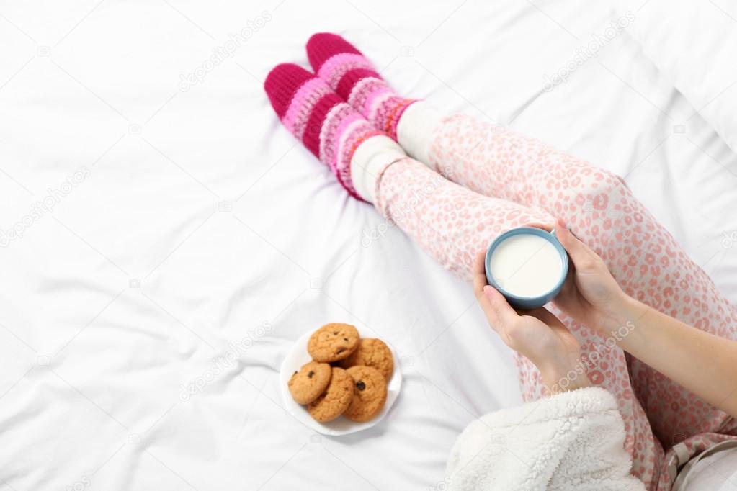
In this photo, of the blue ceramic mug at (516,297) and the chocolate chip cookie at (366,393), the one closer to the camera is the blue ceramic mug.
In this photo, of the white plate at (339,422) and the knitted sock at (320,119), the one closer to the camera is the white plate.
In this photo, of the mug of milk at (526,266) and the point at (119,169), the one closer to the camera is the mug of milk at (526,266).
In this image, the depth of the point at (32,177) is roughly one hundred twenty-nine centimetres.
